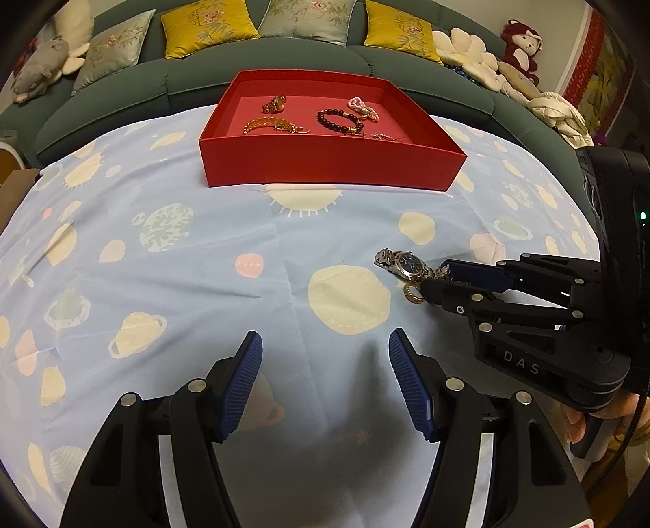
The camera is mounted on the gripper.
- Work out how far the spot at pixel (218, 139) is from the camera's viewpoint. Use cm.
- It's about 15.7 cm away.
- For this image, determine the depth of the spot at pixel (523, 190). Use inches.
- I'd estimate 11.7 in.
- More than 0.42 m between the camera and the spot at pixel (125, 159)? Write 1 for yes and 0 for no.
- 0
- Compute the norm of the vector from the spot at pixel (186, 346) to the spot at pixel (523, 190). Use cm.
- They're about 46.7 cm apart.
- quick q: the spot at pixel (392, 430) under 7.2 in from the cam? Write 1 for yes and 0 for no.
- 1
